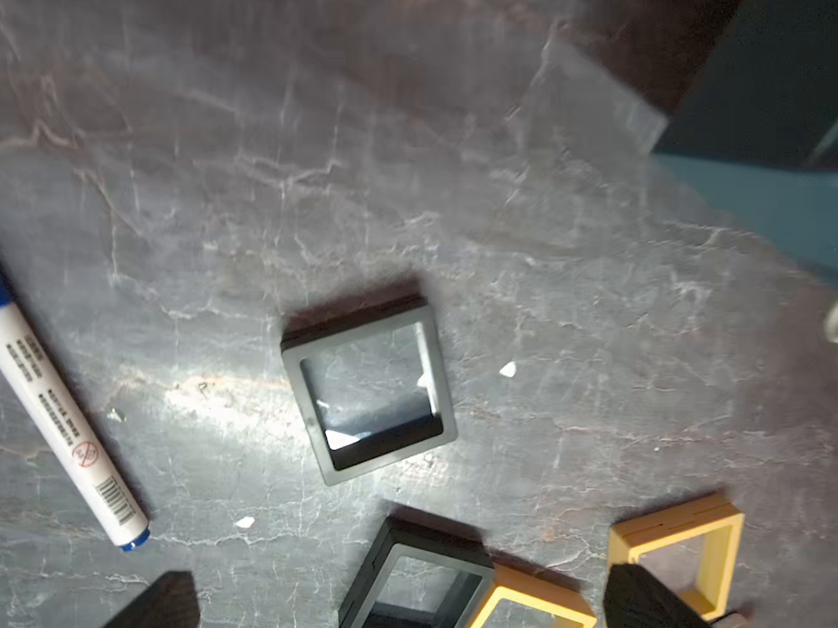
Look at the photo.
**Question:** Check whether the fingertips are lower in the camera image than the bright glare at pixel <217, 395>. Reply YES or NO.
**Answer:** YES

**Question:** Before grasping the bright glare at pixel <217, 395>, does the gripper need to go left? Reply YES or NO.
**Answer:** YES

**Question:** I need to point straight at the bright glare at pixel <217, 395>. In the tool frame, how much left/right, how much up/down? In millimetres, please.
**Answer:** 87 mm left, 24 mm down

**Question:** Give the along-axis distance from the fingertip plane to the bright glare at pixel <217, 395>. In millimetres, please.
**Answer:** About 109 mm

